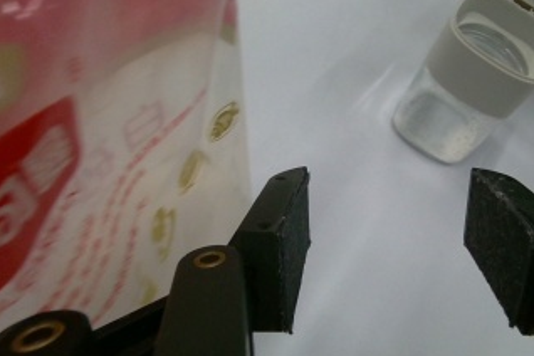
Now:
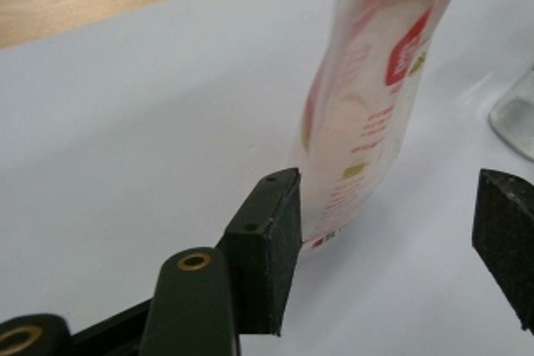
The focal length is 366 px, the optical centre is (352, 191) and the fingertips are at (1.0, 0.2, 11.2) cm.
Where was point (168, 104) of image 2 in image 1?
out of view
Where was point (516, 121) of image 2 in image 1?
[422, 122]
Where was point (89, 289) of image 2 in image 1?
out of view
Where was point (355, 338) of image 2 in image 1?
out of view
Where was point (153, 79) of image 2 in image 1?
out of view
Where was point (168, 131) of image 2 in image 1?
out of view
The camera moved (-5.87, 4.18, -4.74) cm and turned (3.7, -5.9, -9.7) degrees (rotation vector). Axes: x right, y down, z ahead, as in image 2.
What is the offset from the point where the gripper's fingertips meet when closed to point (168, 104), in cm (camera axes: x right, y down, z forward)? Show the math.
Match in image 1: out of view, so can't triangulate
Estimated depth ≈ 26.8 cm
Right of the camera = (x - centre x) · depth / focal length = (168 - 352) · 26.8 / 366 = -13.5 cm
Down from the camera = (y - centre y) · depth / focal length = (104 - 191) · 26.8 / 366 = -6.4 cm
From the fingertips = (right, down, depth) - fingertips = (-13.5, -6.4, 26.8) - (1.0, 0.2, 11.2) = (-14.5, -6.6, 15.6) cm
Between the fingers? no
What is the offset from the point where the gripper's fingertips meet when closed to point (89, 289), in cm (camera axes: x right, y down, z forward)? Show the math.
Match in image 1: out of view, so can't triangulate
Estimated depth ≈ 20.2 cm
Right of the camera ≈ -14.7 cm
Down from the camera ≈ 5.5 cm
From the fingertips = (right, down, depth) - fingertips = (-14.7, 5.5, 20.2) - (1.0, 0.2, 11.2) = (-15.7, 5.3, 9.0) cm
Between the fingers? no
